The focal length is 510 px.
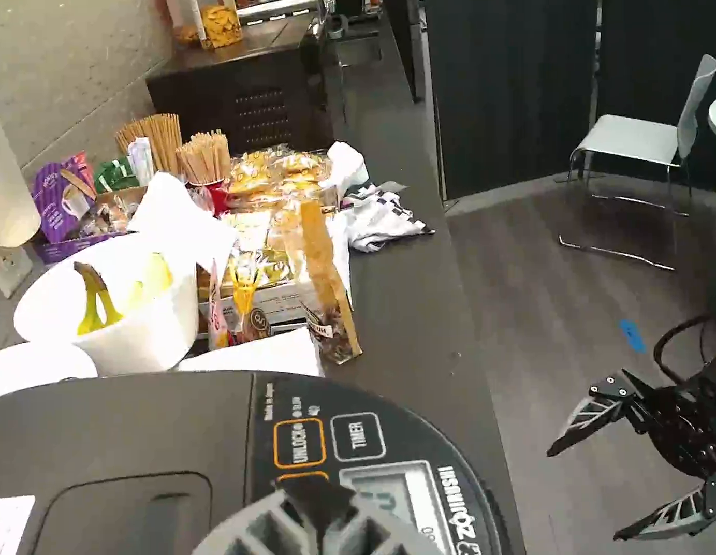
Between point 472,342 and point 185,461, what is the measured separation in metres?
0.548

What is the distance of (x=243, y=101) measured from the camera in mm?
1040

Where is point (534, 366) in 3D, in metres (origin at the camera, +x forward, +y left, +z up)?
(1.883, -0.672, -0.326)

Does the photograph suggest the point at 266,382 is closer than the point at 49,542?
No

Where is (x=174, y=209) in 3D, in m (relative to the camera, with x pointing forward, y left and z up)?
(0.752, 0.274, 0.108)

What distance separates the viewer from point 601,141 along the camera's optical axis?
244.4 cm

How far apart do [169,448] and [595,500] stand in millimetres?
1532

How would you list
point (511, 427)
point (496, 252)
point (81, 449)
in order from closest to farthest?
point (81, 449) → point (511, 427) → point (496, 252)

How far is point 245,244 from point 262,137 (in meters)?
0.346

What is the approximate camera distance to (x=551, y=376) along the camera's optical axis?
5.992 ft

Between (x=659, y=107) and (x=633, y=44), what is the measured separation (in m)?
0.379

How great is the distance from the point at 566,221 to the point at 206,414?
2.867 meters

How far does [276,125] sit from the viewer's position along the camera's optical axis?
1.065 metres

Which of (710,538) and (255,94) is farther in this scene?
(710,538)

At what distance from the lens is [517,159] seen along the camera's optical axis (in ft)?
10.314

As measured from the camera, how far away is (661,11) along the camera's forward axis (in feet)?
8.442

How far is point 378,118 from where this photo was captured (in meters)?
1.586

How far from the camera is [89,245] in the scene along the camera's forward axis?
0.686 metres

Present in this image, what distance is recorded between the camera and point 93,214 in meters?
0.795

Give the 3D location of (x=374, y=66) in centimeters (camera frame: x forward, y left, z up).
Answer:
(223.8, -7.7, 91.0)

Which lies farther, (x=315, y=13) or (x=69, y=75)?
(x=315, y=13)

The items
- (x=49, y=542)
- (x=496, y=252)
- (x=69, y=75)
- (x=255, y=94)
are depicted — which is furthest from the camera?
(x=496, y=252)

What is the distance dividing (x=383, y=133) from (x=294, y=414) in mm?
1347
